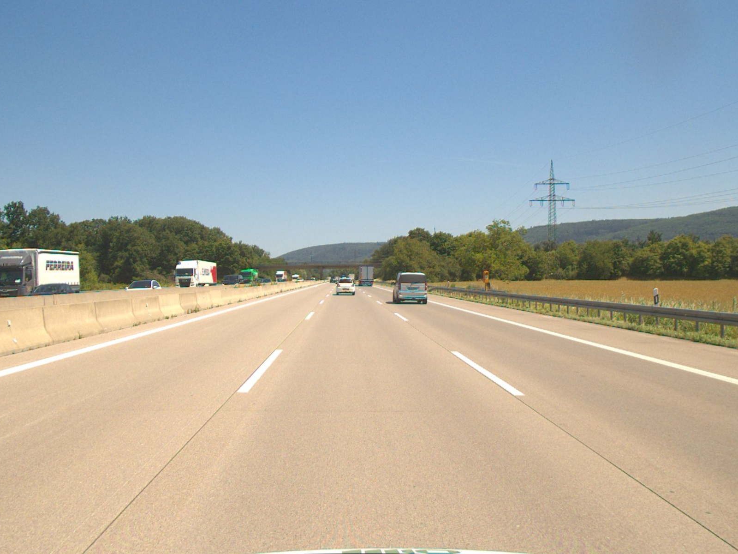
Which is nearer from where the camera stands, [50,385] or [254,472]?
[254,472]

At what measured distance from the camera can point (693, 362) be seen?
46.2ft

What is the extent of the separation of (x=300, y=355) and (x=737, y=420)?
8419 mm

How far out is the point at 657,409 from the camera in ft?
29.4

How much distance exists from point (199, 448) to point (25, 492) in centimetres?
170

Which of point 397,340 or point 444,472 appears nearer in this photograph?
point 444,472

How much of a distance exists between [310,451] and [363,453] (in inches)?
18.2

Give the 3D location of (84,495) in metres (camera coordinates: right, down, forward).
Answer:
(-1.97, 1.43, 5.13)

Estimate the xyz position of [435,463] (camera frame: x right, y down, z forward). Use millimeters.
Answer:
(552, 1472, 6173)

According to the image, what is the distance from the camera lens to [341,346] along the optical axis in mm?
16792

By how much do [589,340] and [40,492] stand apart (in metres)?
15.8

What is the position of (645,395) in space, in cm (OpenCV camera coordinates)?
(370, 151, 1001)

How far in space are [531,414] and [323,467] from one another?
3.19 metres

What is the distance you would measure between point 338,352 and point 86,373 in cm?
529

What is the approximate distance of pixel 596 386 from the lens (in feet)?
35.4

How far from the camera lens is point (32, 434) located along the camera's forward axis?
720 cm

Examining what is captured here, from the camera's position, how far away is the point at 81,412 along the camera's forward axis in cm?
833

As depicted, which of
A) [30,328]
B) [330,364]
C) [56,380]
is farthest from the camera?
[30,328]

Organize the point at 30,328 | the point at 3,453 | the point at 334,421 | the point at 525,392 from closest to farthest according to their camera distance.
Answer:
the point at 3,453
the point at 334,421
the point at 525,392
the point at 30,328

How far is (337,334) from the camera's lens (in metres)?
20.0

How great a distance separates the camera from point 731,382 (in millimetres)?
11354

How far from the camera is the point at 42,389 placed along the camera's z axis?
1006cm
